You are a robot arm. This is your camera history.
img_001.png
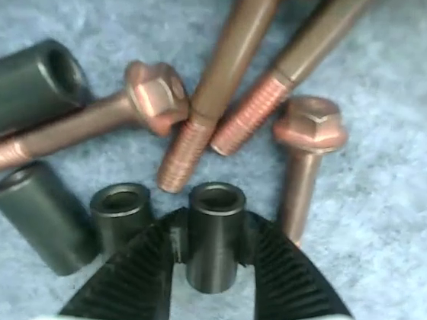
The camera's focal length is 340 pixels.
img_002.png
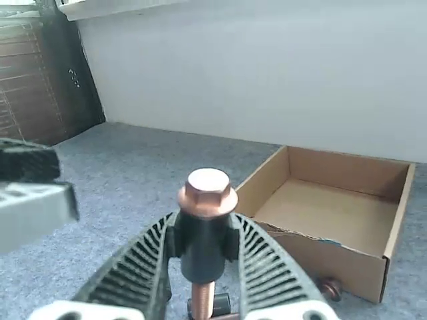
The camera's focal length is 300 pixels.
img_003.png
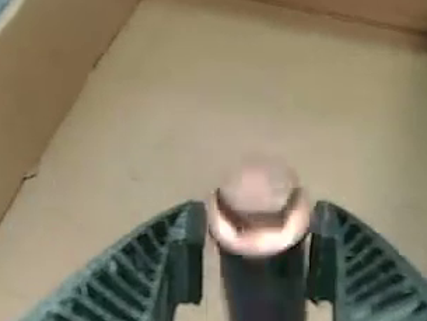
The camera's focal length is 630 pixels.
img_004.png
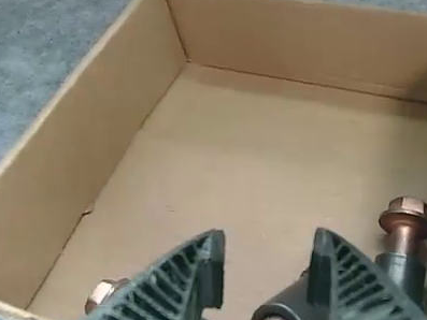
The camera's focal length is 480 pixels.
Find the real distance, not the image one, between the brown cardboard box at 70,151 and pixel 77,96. 2.2 centimetres.
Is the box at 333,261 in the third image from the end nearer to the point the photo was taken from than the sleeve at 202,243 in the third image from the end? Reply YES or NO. NO.
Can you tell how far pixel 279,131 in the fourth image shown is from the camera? 22.5 centimetres.
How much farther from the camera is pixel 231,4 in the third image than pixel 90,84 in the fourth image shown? 4.9 centimetres.
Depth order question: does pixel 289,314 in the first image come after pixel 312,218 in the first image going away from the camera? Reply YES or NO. NO.
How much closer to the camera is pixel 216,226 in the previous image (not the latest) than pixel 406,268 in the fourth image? 5.2 centimetres.
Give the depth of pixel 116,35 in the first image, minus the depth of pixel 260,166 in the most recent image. -12.5 centimetres.
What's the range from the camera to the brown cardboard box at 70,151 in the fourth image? 19.8 centimetres.
